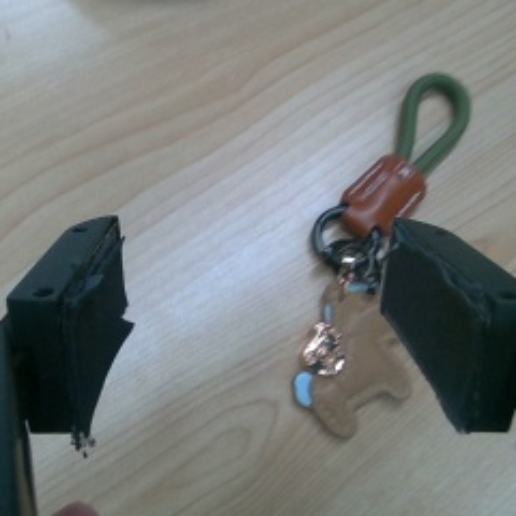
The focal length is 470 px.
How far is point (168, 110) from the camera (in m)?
0.215
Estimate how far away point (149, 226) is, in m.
0.192
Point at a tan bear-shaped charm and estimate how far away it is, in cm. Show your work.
Location: (353, 338)
Edges: (306, 347), (409, 385)
Size in the image = sqrt((409 - 306)^2 + (385 - 347)^2) = 110 px
Real size ≈ 4.0 cm
Distance = focal length * real size / size in the image = 470 * 4.0 / 110 = 17.1 cm
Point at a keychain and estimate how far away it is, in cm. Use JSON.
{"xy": [353, 370], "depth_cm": 17.1}
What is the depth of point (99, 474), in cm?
15.5
